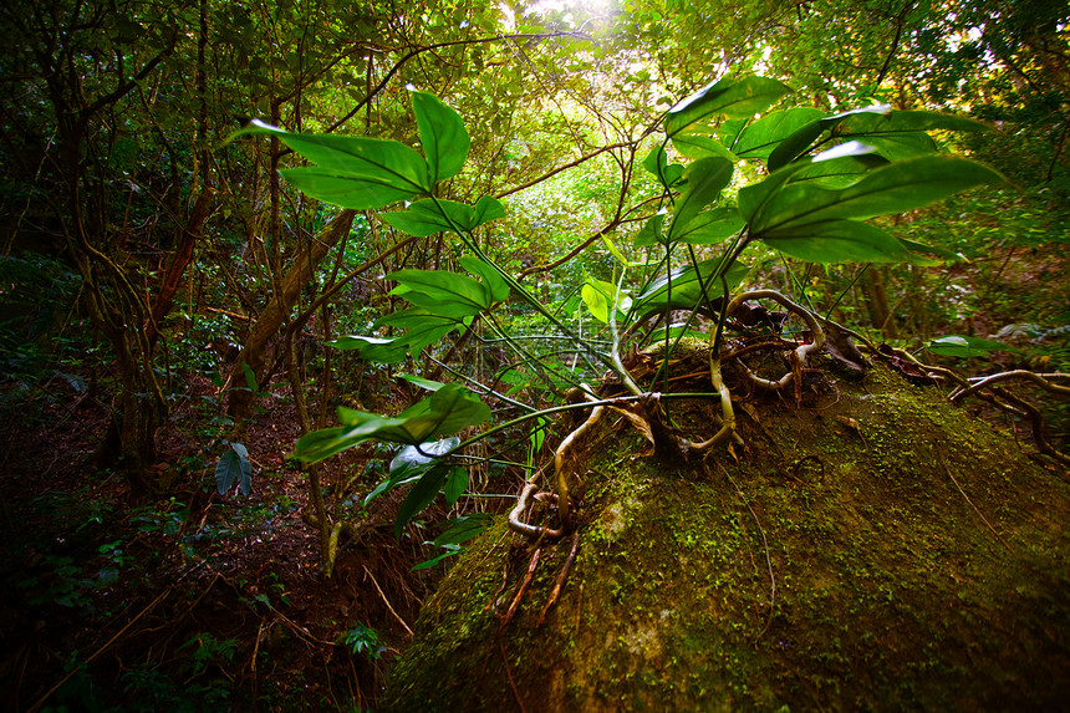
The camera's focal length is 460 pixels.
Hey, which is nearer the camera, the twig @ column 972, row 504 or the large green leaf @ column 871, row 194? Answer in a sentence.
Of the twig @ column 972, row 504 and the large green leaf @ column 871, row 194, the lower depth value goes to the large green leaf.

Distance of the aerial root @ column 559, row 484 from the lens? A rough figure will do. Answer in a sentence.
Measured from the camera, the aerial root @ column 559, row 484 is 0.50 metres away.

